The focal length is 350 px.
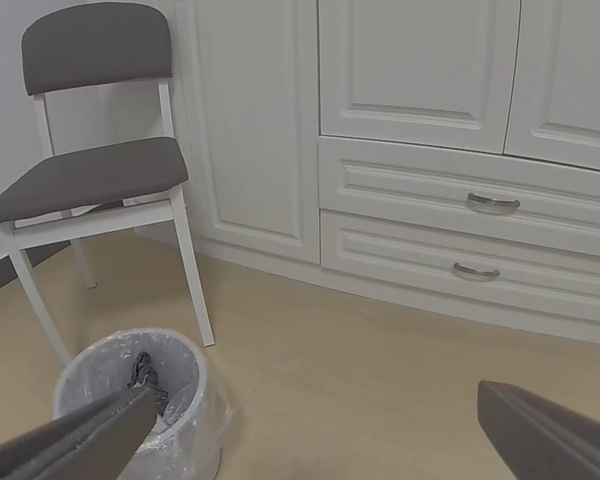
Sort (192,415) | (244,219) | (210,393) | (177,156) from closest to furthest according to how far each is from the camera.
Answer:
(192,415) → (210,393) → (177,156) → (244,219)

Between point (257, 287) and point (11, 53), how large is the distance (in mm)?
1126

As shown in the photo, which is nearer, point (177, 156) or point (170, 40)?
point (177, 156)

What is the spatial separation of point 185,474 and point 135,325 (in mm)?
546

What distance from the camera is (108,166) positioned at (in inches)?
26.28

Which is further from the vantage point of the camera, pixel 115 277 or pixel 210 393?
pixel 115 277

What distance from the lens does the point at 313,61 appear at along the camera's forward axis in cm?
70.3

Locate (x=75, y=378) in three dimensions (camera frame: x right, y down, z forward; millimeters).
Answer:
(-345, 216, 471)

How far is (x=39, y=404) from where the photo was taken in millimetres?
647

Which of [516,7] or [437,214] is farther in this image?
[437,214]

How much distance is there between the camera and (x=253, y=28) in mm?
719

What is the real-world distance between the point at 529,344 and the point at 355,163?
2.038 feet

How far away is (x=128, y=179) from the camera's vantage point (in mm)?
589

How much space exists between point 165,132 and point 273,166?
31.9 centimetres

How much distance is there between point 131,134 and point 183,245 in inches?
23.25

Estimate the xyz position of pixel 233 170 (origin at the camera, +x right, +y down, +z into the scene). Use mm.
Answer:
(-184, -189, 945)

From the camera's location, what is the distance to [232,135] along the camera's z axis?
888 mm

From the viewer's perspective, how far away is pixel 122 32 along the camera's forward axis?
0.736 m

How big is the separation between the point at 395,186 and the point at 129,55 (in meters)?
0.731

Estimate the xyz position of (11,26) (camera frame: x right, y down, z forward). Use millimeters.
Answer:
(-961, -684, 830)

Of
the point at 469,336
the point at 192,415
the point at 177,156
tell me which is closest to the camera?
the point at 192,415

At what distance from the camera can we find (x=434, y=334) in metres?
0.828

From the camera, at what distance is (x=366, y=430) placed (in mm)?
625
